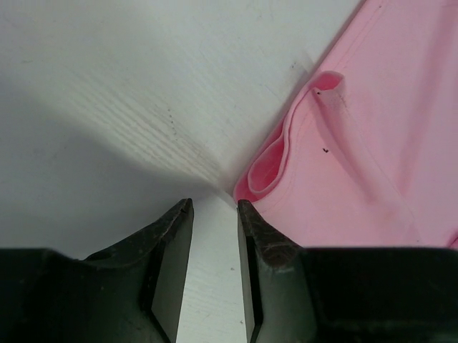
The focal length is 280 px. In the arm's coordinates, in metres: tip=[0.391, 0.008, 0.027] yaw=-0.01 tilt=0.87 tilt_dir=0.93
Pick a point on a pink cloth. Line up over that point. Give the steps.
Pink cloth: pixel (355, 169)
Where the gripper would land: (203, 200)
Gap right in the image ≈ 0.132 m
Gap up in the image ≈ 0.004 m
Image right, in the arm's axes = (cos(yaw), sin(yaw)) = (cos(-0.01), sin(-0.01)) = (1.000, -0.010)
Image up, in the arm's axes = (-sin(yaw), cos(yaw)) = (0.010, 1.000)
Move = gap right · image right + gap up · image up = 0.132 · (1.000, -0.010) + 0.004 · (0.010, 1.000) = (0.132, 0.003) m
Target = tip + move = (0.391, 0.008) + (0.132, 0.003) = (0.523, 0.011) m
Length of the move = √(0.132² + 0.003²) = 0.132 m
Already lined up (within 0.02 m)? 0.132 ≥ 0.02, so no
